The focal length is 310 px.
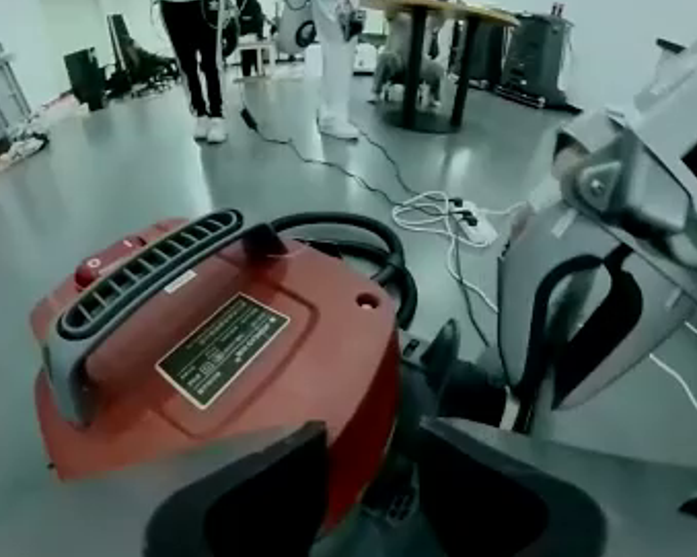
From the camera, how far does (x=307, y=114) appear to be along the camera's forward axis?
2097 millimetres

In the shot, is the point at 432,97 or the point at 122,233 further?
the point at 432,97

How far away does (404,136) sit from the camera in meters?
1.76

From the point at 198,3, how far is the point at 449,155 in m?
1.56

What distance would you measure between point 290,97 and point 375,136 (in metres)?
1.31

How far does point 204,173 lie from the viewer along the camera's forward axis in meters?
1.34

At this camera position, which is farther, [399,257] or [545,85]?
[545,85]

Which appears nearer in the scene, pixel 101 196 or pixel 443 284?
pixel 443 284

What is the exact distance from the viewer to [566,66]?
8.844 feet

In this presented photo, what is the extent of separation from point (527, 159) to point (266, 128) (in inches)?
63.83

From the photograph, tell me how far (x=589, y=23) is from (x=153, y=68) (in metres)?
7.27

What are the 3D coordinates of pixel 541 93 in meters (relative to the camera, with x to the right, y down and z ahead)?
(2.163, -2.103, 2.819)

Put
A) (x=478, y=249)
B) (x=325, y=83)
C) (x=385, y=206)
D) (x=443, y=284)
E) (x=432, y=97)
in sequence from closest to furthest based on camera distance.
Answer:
(x=443, y=284), (x=478, y=249), (x=385, y=206), (x=325, y=83), (x=432, y=97)

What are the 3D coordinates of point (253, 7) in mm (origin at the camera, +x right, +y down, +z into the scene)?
(-1313, -3589, 3262)

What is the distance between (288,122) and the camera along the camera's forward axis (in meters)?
1.93

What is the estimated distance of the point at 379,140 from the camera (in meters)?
1.67

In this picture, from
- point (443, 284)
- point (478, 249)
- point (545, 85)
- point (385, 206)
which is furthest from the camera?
point (545, 85)

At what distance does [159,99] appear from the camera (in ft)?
9.39

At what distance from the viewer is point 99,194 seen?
48.52 inches

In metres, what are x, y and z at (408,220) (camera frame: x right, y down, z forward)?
(0.206, -0.200, 1.051)

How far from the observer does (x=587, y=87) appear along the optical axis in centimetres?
273.2

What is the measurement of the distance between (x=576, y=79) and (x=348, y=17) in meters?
3.29

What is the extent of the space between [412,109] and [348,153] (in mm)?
705
